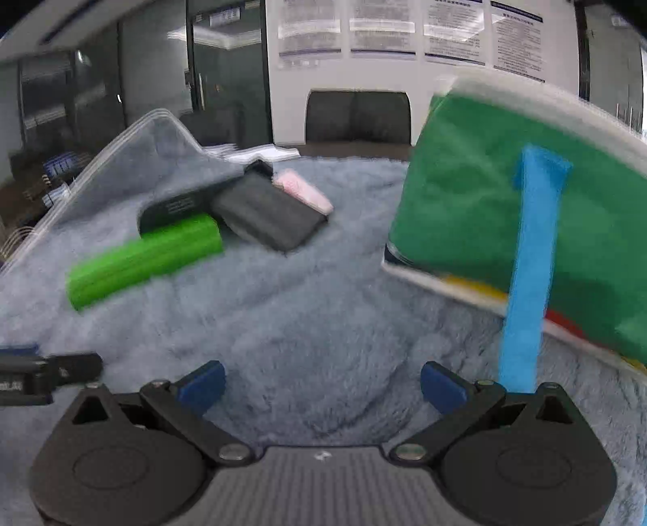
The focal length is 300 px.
Q1. Guess how far the spot at (x=353, y=264) is from the lens. Answer in meters. Digits only.
A1. 0.239

Q2. Report the point-to-point distance between the spot at (x=366, y=107) and the spot at (x=155, y=82). Answer in meters. Digits only.
A2. 3.194

Q3. Taking depth into account, what's the distance between the spot at (x=442, y=232) and the spot at (x=166, y=57)? Answer in meters. Digits only.
A3. 4.037

Q4. Camera-to-spot at (x=155, y=82) range? Answer in meters. Digits only.
A4. 2.595

Q5. how far is the spot at (x=481, y=325) from the spot at (x=173, y=187) in real life
Answer in meters. Digits only.
A5. 0.517

Q6. How far into the scene is the spot at (x=366, y=107), counting from the camera? Answer in meters. Digits only.
A6. 1.133

Q7. Give me the range from the camera to the spot at (x=173, y=187). Answer in meters. Digits only.
A7. 0.471

